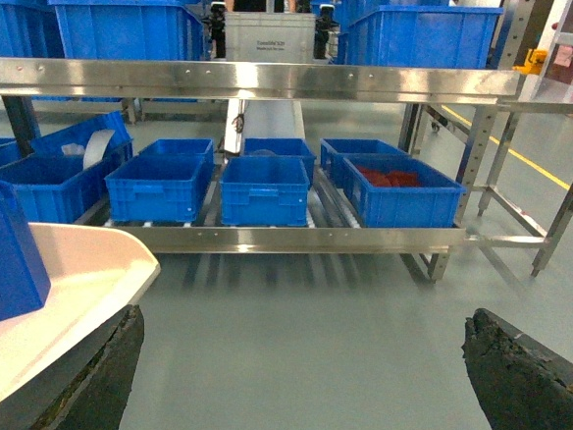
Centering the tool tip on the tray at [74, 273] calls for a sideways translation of 16.2 cm left.
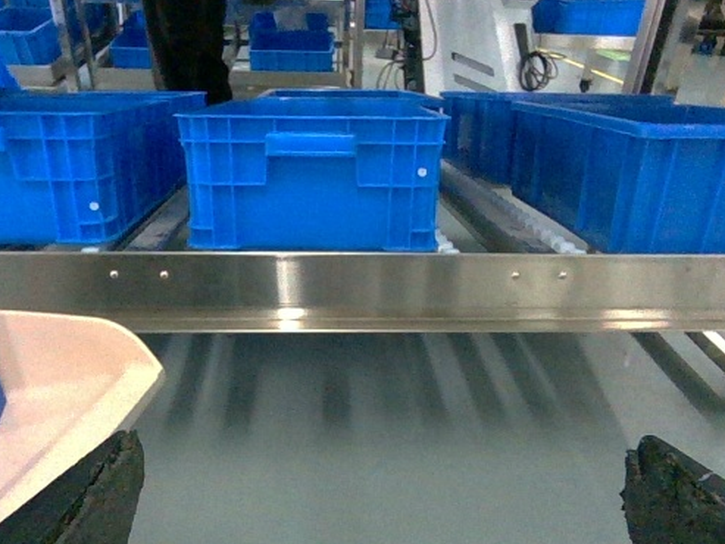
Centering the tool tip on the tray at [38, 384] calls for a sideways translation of 15.1 cm left.
